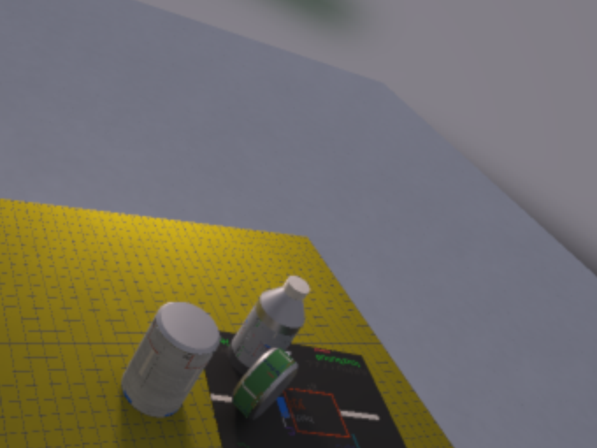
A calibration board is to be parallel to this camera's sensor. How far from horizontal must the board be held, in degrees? 64 degrees
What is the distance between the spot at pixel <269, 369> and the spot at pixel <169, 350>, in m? 0.133 meters
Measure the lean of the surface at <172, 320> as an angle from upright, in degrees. 89 degrees
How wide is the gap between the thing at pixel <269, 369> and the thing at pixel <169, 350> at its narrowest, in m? 0.049 meters
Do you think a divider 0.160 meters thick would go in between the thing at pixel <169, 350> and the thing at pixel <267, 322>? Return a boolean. false
